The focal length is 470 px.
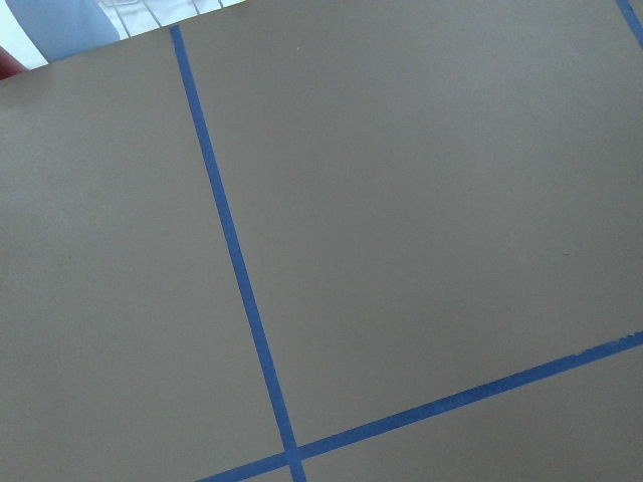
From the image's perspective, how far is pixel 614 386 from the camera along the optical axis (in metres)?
0.359

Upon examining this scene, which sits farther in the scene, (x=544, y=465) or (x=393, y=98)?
(x=393, y=98)

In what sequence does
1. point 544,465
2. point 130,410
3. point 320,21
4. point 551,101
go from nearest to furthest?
point 544,465
point 130,410
point 551,101
point 320,21

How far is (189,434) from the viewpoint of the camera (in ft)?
1.214

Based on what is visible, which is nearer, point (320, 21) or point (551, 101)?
point (551, 101)

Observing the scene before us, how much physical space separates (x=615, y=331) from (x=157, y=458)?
0.374m

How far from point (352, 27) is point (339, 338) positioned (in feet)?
0.932

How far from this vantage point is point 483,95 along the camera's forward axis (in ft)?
1.356

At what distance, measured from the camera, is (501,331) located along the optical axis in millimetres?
372

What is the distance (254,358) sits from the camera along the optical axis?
0.379 meters

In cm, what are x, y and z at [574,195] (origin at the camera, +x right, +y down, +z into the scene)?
(21.1, -4.1, 39.1)

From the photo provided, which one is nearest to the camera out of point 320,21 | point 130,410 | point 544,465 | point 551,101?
point 544,465

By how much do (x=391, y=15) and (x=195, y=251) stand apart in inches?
11.07

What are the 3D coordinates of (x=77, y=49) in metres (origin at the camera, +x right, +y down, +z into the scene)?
(-0.238, -0.190, 0.455)

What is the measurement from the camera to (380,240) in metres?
0.392

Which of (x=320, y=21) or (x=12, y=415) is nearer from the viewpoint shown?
(x=12, y=415)

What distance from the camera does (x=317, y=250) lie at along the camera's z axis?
1.292ft

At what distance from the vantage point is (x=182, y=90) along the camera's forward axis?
431 mm

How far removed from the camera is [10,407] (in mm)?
382

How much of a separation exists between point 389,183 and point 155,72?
0.242 metres

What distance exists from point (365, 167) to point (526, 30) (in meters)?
0.197

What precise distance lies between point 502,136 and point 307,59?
0.615ft

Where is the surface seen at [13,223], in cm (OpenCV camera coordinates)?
(-27.4, -1.8, 41.4)
